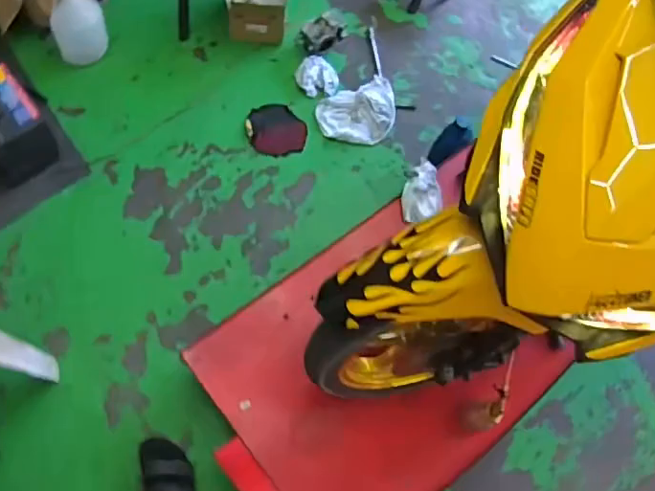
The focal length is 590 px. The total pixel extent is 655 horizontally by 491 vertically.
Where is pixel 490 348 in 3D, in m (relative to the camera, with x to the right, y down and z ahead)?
(0.290, 0.171, 0.994)

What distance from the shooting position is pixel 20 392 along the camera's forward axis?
125.9 cm

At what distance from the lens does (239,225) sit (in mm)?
1487

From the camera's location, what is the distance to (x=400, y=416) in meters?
1.226

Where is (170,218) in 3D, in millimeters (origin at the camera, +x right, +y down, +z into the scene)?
(-400, -71, 1478)

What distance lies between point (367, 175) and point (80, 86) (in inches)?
33.88

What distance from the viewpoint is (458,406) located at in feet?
4.120

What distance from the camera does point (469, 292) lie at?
0.770m

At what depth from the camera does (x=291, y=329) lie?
125.5cm

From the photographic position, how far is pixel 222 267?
143.2 cm

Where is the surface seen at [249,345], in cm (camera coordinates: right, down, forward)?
(-16.3, 21.1, 123.2)

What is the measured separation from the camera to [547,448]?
4.716 feet

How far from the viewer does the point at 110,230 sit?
1.430 m
